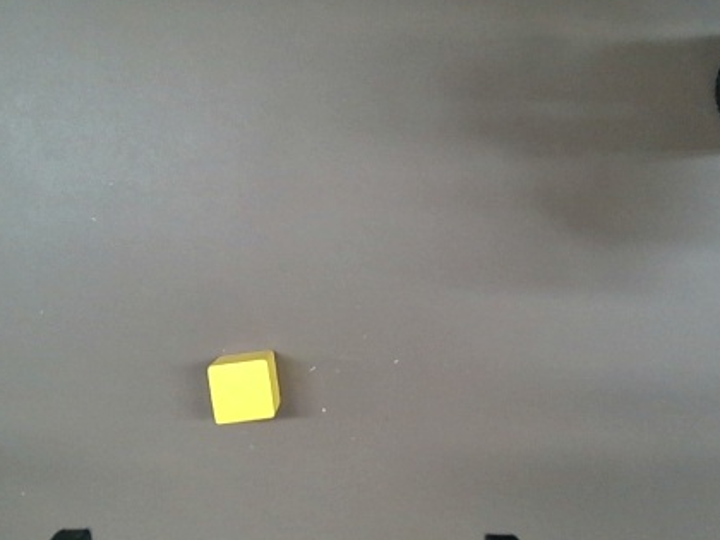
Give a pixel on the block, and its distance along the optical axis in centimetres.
<242, 390>, 52.9 centimetres

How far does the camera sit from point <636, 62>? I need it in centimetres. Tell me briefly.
It's roughly 57.0 centimetres from the lens.

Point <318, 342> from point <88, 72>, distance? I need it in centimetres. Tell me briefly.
Just about 30.3 centimetres.

